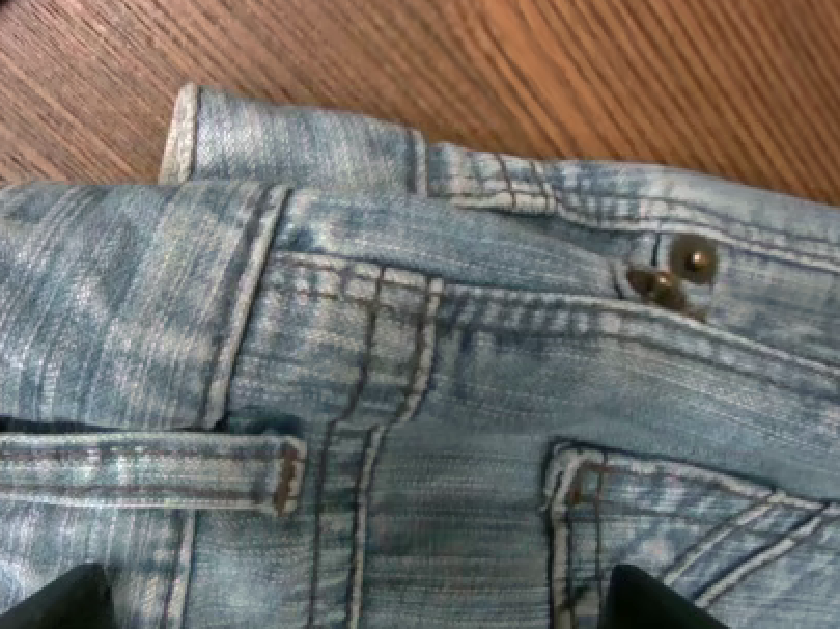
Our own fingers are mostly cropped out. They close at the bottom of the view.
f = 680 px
1. how far is the hand from the pale denim shorts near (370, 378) at the finger tips
(Unit: centimetres) Roughly is fine.
3 cm
